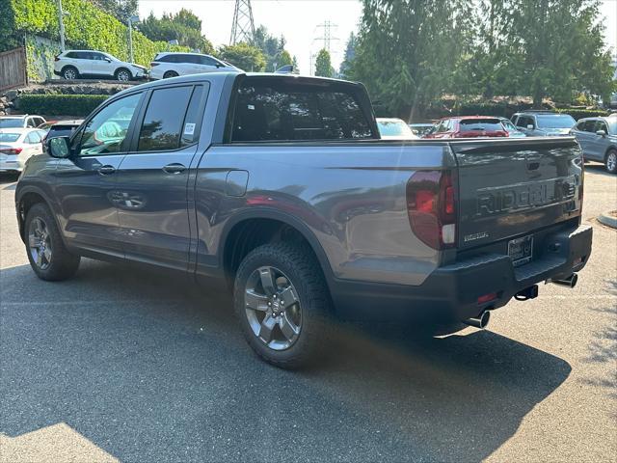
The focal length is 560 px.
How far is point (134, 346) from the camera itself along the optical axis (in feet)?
13.7

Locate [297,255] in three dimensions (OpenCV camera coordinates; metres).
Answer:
(-0.07, 0.15, 3.54)

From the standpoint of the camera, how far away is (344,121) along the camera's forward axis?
4922 mm

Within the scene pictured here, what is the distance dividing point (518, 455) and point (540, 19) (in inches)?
1370

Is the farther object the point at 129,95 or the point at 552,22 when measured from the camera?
the point at 552,22

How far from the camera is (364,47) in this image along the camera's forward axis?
36.7 meters

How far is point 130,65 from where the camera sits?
32.8m

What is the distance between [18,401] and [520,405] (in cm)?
298

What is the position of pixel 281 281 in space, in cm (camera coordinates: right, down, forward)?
(-17, 33, 369)

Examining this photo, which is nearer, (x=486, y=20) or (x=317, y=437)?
(x=317, y=437)

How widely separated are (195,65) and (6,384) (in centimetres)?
2964

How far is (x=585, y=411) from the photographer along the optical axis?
3.22 m

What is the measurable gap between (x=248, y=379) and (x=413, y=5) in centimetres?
3529

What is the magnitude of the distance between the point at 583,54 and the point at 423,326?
33.8 meters

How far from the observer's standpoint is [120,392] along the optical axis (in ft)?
11.4

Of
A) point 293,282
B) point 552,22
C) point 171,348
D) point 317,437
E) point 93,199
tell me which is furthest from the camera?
point 552,22

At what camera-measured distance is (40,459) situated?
9.25ft

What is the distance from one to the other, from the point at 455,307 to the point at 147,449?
5.72 feet

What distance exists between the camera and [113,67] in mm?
32125

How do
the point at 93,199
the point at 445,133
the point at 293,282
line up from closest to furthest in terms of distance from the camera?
the point at 293,282 → the point at 93,199 → the point at 445,133

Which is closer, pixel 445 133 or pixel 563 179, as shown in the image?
pixel 563 179

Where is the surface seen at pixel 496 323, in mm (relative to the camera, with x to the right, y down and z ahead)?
(1539, 755, 4598)

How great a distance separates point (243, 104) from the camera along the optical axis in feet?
13.7
